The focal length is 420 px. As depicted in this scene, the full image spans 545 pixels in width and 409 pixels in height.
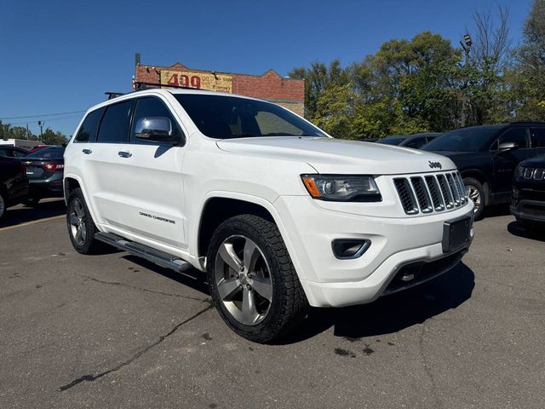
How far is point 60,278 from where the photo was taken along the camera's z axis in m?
4.45

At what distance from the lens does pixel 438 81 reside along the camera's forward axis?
899 inches

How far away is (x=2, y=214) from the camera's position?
7.97 m

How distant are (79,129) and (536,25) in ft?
94.3

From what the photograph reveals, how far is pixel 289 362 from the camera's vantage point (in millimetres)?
2646

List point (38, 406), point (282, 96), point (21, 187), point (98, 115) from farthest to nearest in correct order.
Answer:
point (282, 96) > point (21, 187) > point (98, 115) > point (38, 406)

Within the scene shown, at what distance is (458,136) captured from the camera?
7.75m

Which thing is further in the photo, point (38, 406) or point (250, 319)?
point (250, 319)

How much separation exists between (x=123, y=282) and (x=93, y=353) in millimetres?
1487

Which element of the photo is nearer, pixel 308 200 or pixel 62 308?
pixel 308 200

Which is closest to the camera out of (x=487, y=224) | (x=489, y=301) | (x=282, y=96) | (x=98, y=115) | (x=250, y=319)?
(x=250, y=319)

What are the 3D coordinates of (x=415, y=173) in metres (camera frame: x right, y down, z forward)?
(0.92, -0.20, 2.72)

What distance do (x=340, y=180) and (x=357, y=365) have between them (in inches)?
45.6

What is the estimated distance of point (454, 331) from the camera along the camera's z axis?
3.02 metres

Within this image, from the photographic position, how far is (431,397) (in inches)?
89.4

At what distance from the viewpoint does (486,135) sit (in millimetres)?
7375

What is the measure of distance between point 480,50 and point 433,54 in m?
26.6

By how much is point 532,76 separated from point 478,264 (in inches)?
858

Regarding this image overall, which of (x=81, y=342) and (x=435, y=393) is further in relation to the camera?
(x=81, y=342)

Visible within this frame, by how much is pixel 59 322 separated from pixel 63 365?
74 centimetres

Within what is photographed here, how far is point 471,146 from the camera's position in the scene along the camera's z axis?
7328 millimetres

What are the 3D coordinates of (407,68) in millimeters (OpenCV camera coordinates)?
(15366, -15463, 47781)

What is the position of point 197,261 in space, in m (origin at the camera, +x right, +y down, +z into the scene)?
(-0.58, 0.44, 3.25)
